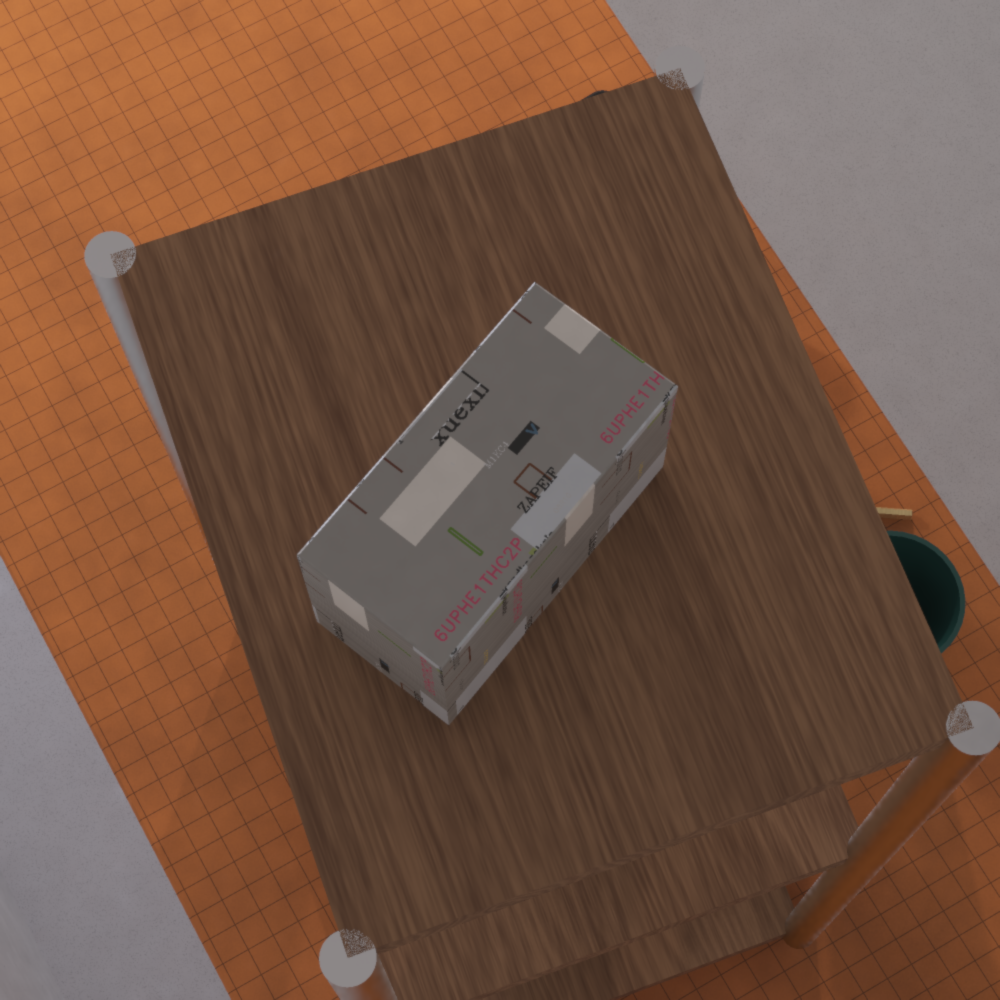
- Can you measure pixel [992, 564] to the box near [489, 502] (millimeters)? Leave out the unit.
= 1398
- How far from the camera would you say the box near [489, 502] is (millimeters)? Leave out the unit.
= 724
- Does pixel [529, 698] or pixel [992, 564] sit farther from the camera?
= pixel [992, 564]
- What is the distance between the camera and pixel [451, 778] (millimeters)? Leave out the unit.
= 776
